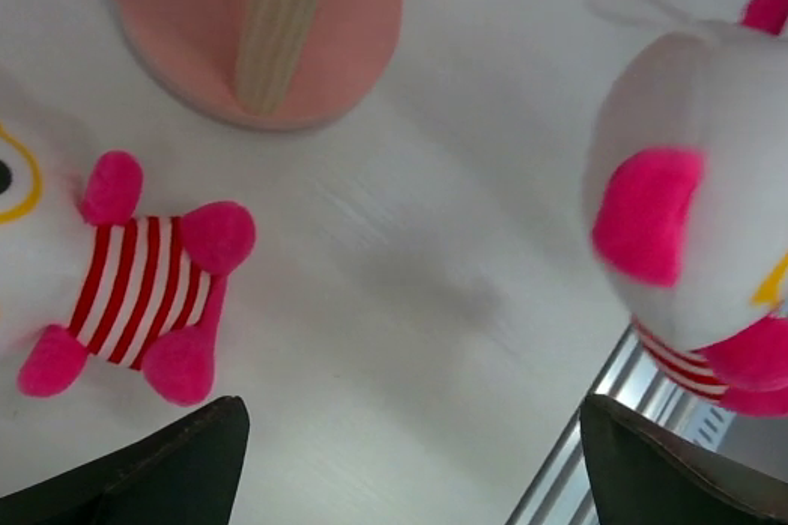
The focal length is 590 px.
Question: Starting from the middle of the photo, should the arm slide right or left to avoid the striped shirt at pixel (145,291)?
Answer: right

Question: Cutting the print down the middle and keeping only the left piece, would you still have most of the pink board at pixel (181,18)?
Answer: yes

